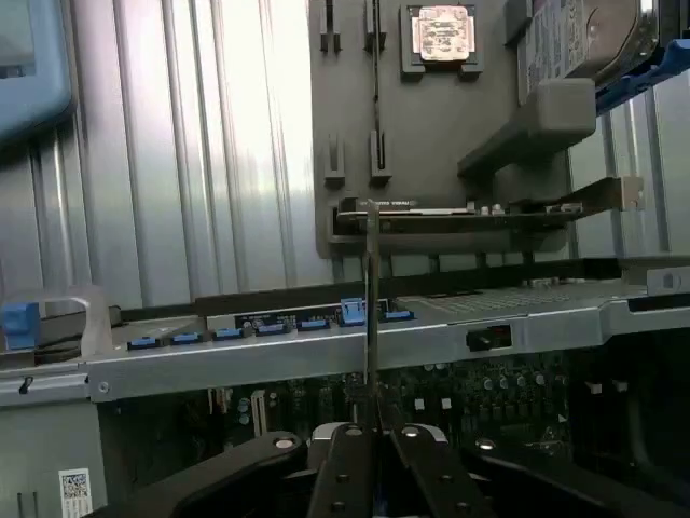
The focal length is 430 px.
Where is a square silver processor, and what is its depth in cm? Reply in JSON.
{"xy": [444, 27], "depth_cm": 33.1}
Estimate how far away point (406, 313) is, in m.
0.206
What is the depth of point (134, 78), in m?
0.343
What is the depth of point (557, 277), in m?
0.338
